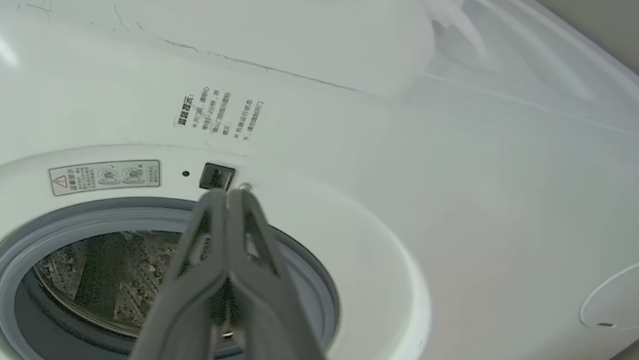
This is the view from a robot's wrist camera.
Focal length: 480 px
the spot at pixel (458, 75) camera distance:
38.9 cm.
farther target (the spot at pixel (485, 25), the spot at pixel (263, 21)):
The spot at pixel (485, 25).
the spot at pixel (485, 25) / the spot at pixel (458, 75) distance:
23.1 cm.
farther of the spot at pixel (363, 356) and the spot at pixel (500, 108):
The spot at pixel (363, 356).
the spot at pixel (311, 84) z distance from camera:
28.5 cm.
